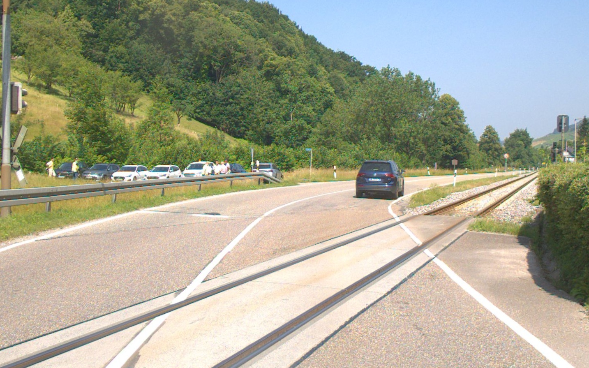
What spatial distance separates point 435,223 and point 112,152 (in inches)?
1994

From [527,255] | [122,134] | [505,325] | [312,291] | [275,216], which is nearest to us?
[505,325]

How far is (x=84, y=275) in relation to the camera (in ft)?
26.8

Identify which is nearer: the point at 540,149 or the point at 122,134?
the point at 540,149

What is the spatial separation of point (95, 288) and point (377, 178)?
21308 millimetres

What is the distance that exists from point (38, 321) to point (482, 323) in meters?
4.05

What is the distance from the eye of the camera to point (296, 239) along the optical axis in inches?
490

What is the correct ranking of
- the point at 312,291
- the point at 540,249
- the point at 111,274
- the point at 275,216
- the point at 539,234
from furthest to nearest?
the point at 275,216 > the point at 539,234 > the point at 540,249 > the point at 111,274 > the point at 312,291

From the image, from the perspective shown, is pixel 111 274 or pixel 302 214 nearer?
pixel 111 274

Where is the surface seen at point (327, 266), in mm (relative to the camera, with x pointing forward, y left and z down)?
(9297, -462, 1090)

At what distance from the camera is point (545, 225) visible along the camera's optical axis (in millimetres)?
15719

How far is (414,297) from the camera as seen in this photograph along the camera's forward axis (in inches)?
290

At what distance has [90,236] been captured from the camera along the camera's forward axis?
38.3 ft

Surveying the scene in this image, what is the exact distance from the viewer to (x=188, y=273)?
8528mm

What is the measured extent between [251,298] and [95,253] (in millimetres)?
3831

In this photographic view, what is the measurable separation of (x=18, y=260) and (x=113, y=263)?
1297mm

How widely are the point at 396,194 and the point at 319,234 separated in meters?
15.7

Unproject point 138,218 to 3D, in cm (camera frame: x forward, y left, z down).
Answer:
(1503, 354, 74)

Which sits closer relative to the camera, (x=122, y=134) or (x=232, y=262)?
(x=232, y=262)

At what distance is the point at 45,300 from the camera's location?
6.84 m

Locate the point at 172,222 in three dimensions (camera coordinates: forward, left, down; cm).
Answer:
(1451, 267, 80)

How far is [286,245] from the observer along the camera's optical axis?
1157 centimetres

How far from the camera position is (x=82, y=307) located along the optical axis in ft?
21.6
